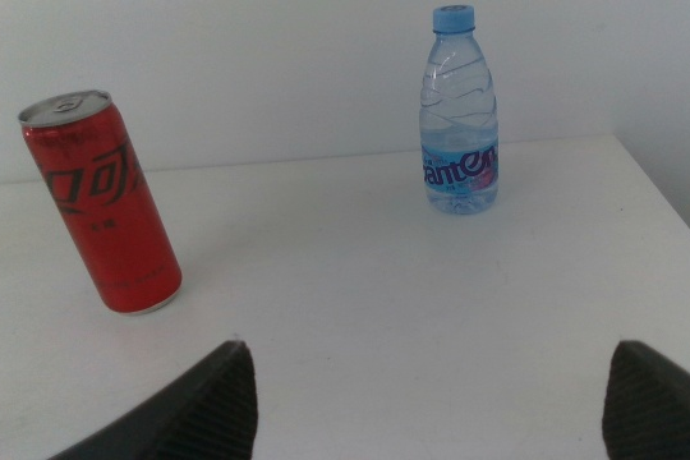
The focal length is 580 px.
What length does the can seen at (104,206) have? 15.3cm, roughly.
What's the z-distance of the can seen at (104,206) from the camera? The depth is 36.7cm.
